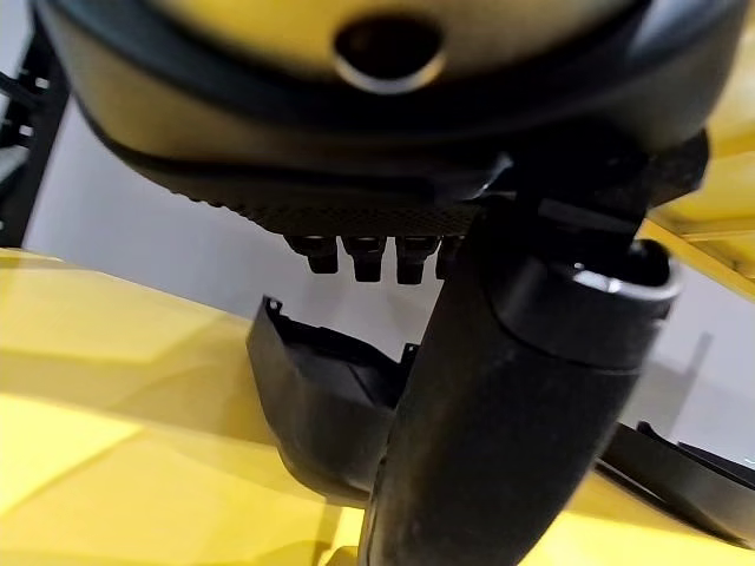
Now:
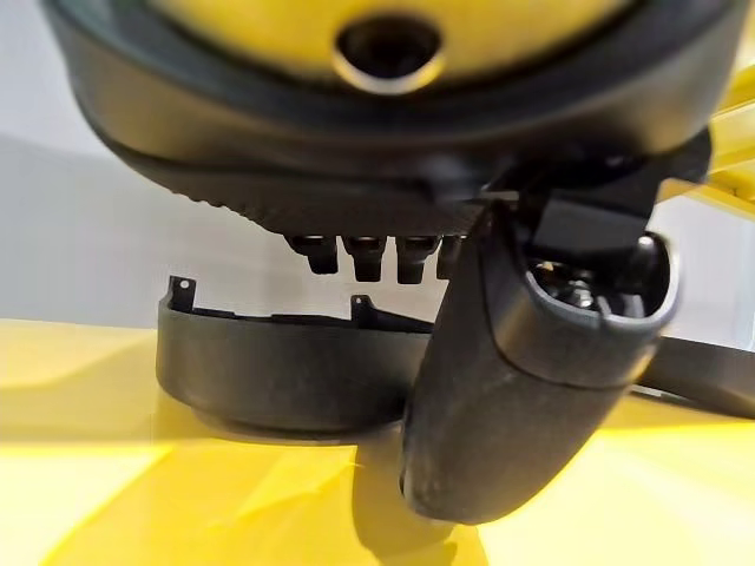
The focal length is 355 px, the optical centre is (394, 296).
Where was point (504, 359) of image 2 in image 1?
on the gripper
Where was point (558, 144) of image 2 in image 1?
on the gripper
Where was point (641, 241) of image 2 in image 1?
on the gripper
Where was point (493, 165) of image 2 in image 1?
on the gripper
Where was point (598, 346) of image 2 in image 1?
on the gripper
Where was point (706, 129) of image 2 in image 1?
on the gripper
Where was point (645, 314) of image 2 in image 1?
on the gripper
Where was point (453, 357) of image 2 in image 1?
on the gripper
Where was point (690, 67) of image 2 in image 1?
on the gripper
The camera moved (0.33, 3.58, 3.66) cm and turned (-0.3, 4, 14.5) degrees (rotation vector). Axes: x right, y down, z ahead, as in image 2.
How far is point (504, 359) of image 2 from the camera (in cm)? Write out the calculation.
Match in image 1: it moves with the camera, so can't triangulate
Estimated depth ≈ 6.1 cm
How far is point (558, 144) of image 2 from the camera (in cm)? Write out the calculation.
Match in image 1: it moves with the camera, so can't triangulate
Estimated depth ≈ 5.2 cm
